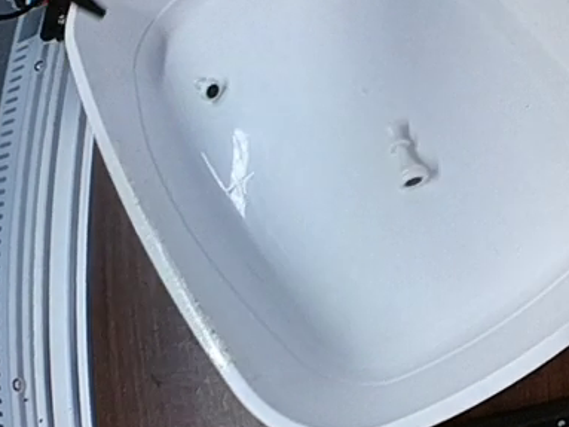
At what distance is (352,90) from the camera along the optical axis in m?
0.31

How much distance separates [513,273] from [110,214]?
10.77 inches

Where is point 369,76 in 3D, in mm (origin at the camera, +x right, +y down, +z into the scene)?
(53, -87, 311)

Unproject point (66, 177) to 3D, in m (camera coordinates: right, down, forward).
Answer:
(-0.174, -0.029, 0.377)

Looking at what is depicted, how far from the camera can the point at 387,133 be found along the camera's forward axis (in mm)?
299

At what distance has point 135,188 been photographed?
259 millimetres

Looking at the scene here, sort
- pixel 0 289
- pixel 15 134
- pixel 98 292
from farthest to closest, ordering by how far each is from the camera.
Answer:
pixel 15 134
pixel 0 289
pixel 98 292

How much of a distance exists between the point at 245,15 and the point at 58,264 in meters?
0.23

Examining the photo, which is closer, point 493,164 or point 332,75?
point 493,164

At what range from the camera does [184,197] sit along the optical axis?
1.036 feet

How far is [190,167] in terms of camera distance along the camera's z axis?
33.4cm

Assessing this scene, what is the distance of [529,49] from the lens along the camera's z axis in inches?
10.99

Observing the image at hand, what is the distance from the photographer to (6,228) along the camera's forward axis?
389 mm

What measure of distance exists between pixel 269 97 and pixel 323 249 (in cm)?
10.9

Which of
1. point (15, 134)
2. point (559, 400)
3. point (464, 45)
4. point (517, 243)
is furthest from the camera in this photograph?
point (15, 134)

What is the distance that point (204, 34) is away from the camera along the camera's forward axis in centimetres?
36.0

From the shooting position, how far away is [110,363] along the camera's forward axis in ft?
1.09

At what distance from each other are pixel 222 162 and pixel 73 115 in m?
0.15

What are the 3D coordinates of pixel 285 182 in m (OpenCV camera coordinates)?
(0.001, -0.019, 0.314)

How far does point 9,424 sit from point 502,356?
0.37 metres

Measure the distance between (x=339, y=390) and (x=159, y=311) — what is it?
13.5 centimetres

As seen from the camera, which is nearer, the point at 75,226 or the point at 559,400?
the point at 559,400

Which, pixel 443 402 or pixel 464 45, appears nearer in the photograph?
pixel 443 402
